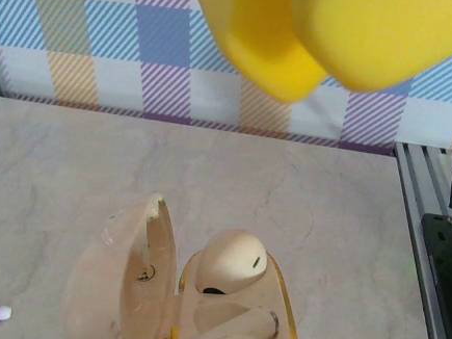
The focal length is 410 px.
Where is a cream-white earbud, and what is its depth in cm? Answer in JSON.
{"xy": [234, 259], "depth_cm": 8.5}
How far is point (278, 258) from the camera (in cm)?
42.8
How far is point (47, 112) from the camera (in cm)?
68.1
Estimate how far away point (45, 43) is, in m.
0.703
